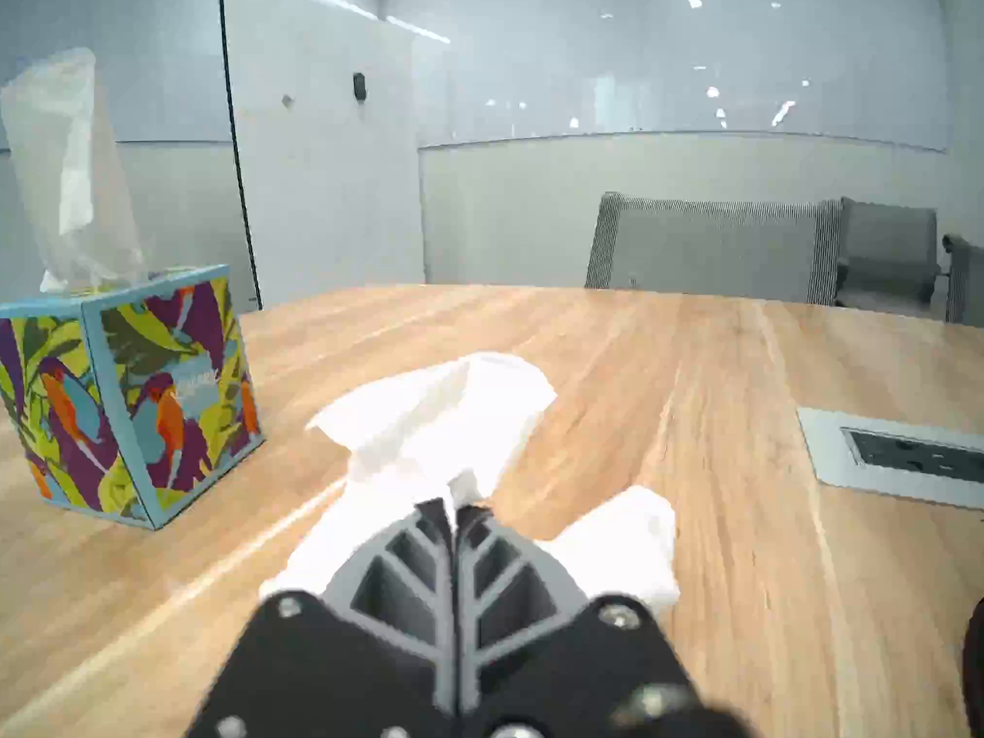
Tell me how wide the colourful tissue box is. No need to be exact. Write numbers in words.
Fifteen centimetres.
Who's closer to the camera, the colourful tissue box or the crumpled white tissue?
The crumpled white tissue.
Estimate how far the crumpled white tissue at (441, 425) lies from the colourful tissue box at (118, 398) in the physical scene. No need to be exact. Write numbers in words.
Eighteen centimetres.
